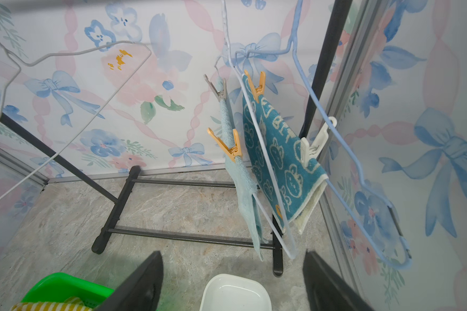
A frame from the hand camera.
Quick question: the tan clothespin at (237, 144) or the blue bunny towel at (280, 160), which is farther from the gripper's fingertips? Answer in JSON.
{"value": "blue bunny towel"}
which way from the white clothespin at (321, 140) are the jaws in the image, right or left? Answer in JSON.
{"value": "left"}
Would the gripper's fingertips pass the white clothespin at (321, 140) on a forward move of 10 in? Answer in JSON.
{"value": true}
